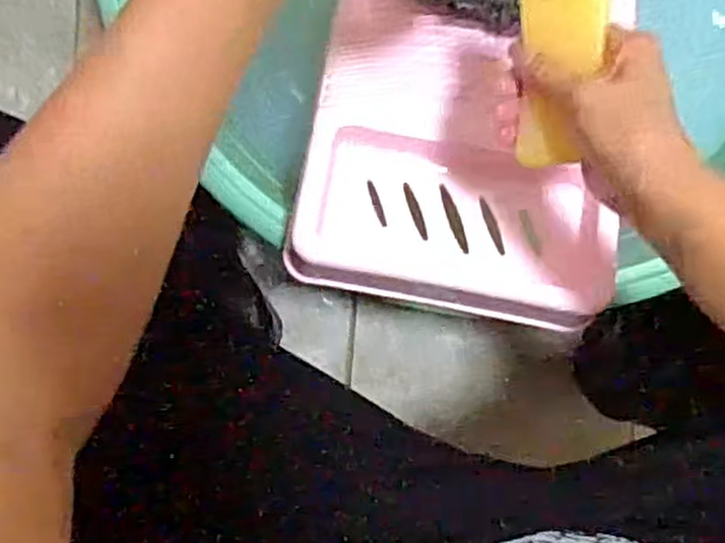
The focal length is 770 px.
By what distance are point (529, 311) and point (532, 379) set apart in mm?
255

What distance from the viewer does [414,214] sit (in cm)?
58.5

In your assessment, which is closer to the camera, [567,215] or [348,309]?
[567,215]

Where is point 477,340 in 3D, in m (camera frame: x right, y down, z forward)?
(0.121, 0.074, 0.815)

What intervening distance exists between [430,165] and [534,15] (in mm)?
158

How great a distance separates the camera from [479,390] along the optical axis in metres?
0.818

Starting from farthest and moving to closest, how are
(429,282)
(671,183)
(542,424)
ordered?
(542,424) → (429,282) → (671,183)

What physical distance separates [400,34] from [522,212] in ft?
0.549

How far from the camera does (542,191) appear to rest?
59.3 cm

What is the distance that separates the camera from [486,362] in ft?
2.675

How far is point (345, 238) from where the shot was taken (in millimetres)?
564

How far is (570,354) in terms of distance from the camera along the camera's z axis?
2.618 feet

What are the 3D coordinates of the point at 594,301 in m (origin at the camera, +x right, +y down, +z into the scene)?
(0.166, 0.023, 0.563)

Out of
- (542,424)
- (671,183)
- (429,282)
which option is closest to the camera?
(671,183)

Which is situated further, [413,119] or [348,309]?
[348,309]

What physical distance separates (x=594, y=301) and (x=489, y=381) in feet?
0.892

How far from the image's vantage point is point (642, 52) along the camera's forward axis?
16.81 inches

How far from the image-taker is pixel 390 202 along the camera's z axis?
582mm

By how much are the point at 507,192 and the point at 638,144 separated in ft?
0.616

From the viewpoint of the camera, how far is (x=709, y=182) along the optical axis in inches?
15.53

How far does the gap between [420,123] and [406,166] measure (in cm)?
3.5

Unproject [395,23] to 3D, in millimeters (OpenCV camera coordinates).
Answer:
(25, -193, 611)

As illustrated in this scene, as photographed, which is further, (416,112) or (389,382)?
(389,382)
